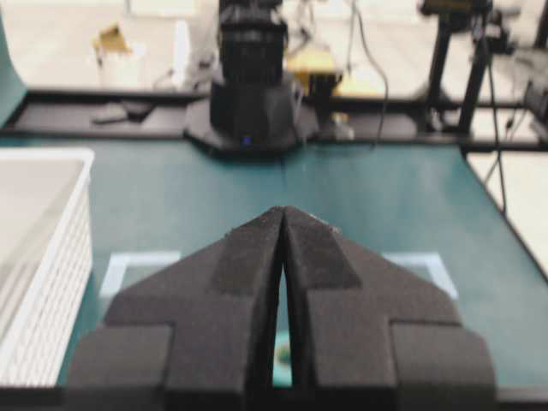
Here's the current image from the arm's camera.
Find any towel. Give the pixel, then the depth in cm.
Not in frame
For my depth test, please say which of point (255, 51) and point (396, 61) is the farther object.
Point (396, 61)
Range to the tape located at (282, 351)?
Approx. 45.5 cm
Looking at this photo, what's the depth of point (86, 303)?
Approx. 50.4 cm
